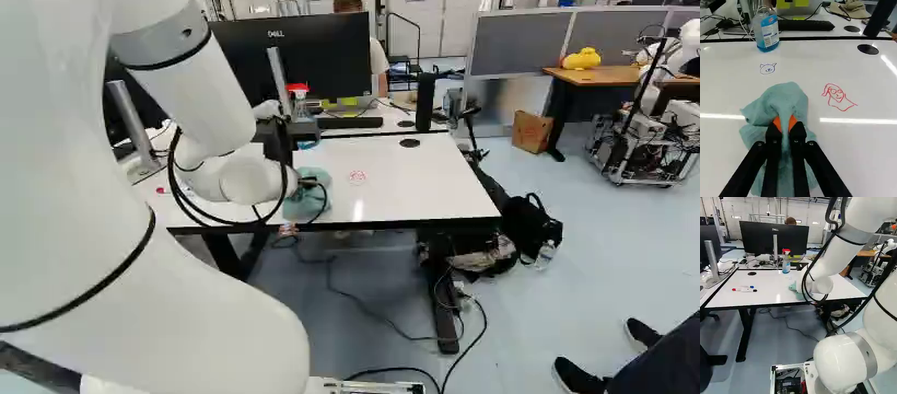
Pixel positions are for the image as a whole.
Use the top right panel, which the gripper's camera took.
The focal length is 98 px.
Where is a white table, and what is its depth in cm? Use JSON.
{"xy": [703, 143], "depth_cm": 21.5}
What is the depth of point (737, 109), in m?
0.27
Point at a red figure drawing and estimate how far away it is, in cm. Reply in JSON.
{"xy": [839, 97], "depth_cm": 28.4}
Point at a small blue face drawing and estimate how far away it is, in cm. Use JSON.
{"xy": [768, 68], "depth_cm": 37.1}
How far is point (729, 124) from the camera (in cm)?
24.2
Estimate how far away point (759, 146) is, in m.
0.12
